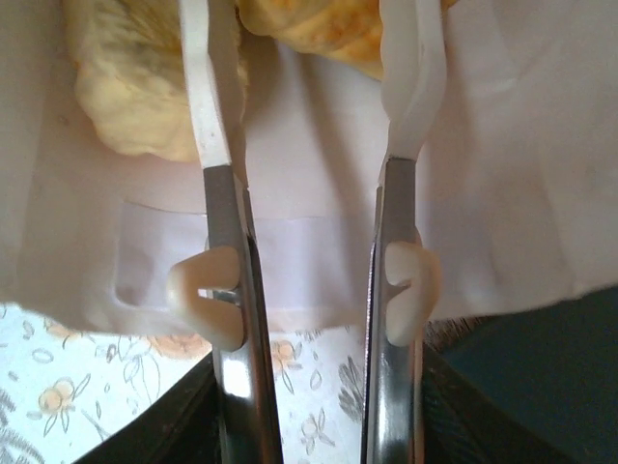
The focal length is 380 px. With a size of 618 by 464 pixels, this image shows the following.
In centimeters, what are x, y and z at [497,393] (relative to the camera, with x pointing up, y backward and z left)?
(-8.2, -19.4, -9.8)

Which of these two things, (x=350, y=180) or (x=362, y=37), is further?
(x=350, y=180)

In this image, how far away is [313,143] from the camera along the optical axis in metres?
0.191

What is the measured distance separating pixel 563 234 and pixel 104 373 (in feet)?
0.809

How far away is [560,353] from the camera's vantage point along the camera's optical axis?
0.199m

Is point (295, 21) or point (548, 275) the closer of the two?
point (295, 21)

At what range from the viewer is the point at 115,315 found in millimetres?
182

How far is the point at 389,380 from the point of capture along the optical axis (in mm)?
72

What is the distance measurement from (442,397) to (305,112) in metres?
0.153

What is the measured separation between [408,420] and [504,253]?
154mm

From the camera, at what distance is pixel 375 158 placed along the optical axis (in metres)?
0.191

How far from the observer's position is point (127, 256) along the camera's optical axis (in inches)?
7.17

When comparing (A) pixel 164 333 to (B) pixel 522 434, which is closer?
(B) pixel 522 434

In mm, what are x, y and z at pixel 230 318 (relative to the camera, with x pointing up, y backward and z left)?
(-16, -72, 15)

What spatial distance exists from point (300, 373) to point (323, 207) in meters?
0.085

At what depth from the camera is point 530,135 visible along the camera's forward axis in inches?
8.08

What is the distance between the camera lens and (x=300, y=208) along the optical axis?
19.0 cm

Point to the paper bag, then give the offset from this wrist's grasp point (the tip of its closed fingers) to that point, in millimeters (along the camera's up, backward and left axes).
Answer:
(502,174), offset (65, -106, -102)
